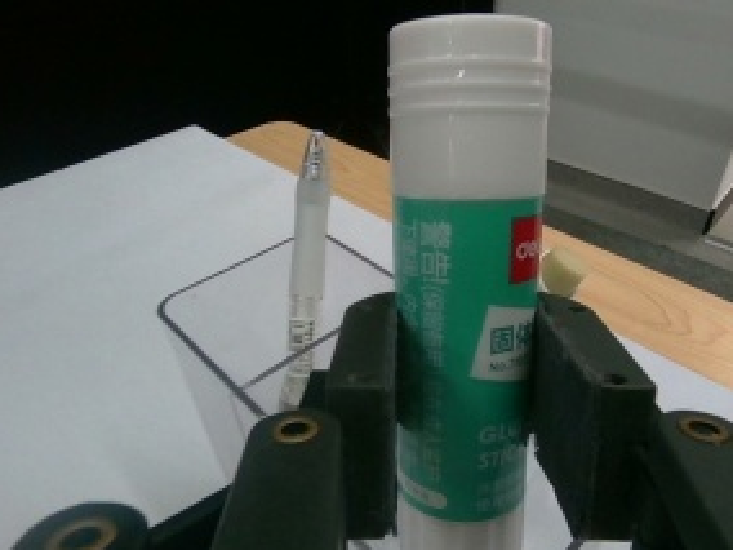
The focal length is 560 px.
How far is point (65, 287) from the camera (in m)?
0.33
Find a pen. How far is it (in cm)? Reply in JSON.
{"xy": [313, 179], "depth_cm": 18.2}
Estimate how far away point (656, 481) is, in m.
0.07
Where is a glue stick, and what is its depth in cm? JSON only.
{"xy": [471, 60], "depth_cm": 7.9}
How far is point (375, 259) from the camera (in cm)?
35.7
